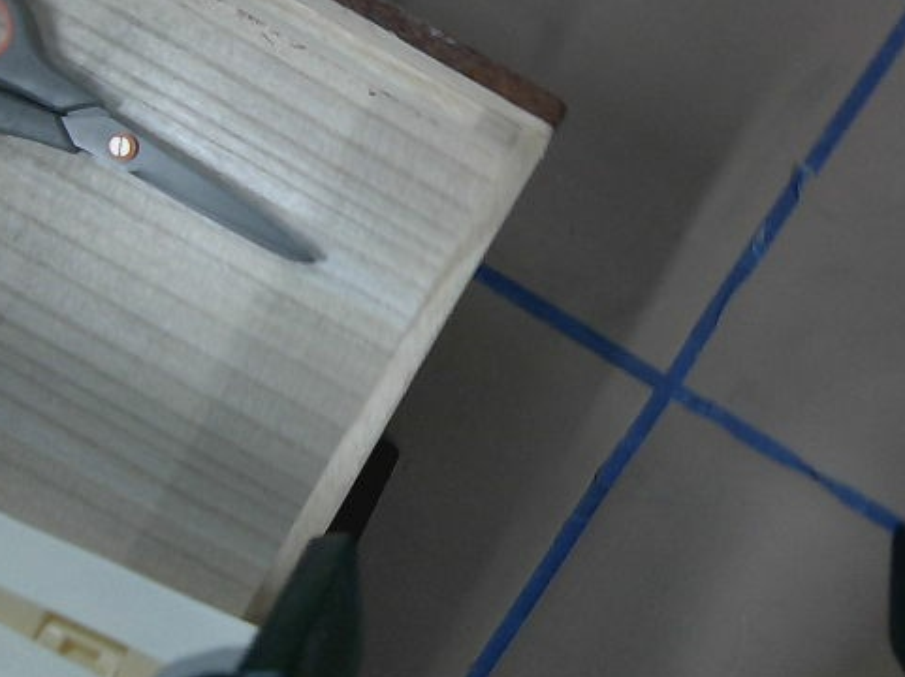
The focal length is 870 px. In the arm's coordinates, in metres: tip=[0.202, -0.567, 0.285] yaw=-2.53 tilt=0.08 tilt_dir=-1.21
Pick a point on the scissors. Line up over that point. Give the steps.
Scissors: pixel (4, 85)
Going straight down, the gripper lands at: (568, 336)
Gap right in the picture: about -0.210 m
Gap up in the picture: about 0.115 m
Picture right, in the arm's axes = (cos(yaw), sin(yaw)) = (cos(-2.53), sin(-2.53)) = (-0.819, -0.574)
Picture up, in the arm's axes = (-sin(yaw), cos(yaw)) = (0.574, -0.819)
Move = gap right * picture right + gap up * picture up = -0.210 * (-0.819, -0.574) + 0.115 * (0.574, -0.819) = (0.238, 0.026) m
Target = tip + move = (0.202, -0.567) + (0.238, 0.026) = (0.440, -0.541) m
Distance to move = sqrt(0.238^2 + 0.026^2) = 0.239 m
Lined up already (within 0.02 m)? 0.239 >= 0.02, so no
